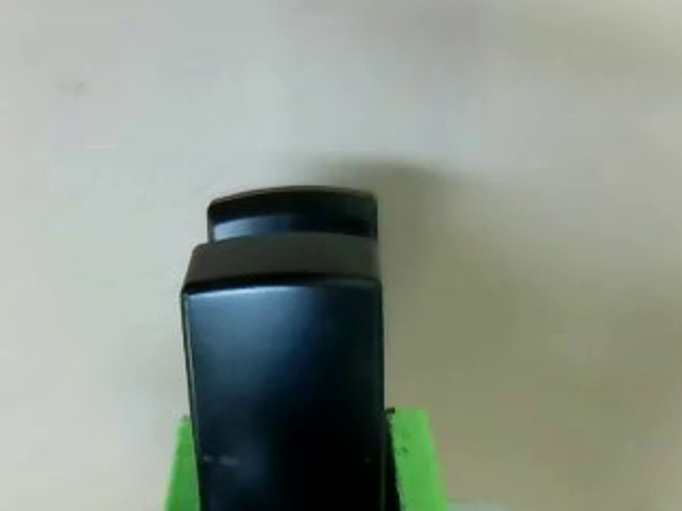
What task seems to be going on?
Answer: The gripper seems to be grasping or holding a stapler-like object.
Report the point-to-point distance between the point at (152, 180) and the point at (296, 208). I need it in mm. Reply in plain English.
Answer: Looks like 85 millimetres.
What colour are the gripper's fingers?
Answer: Bright green.
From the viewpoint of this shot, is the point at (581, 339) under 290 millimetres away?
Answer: Yes.
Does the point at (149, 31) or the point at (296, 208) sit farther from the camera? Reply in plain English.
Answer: The more distant is the point at (149, 31).
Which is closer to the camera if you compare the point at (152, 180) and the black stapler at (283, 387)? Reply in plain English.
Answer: The black stapler at (283, 387).
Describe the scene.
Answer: A smooth, dark object with two stacked parts, resembling a stapler, is seen close up near the bottom of the view. Bright pieces of what look like gripper fingers show on either side of it. Behind it is a plain, pale, blurry surface with soft shadows.
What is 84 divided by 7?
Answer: 84 divided by 7 is 12.
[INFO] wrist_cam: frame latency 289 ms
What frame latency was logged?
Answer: The logged frame latency was 289 ms.
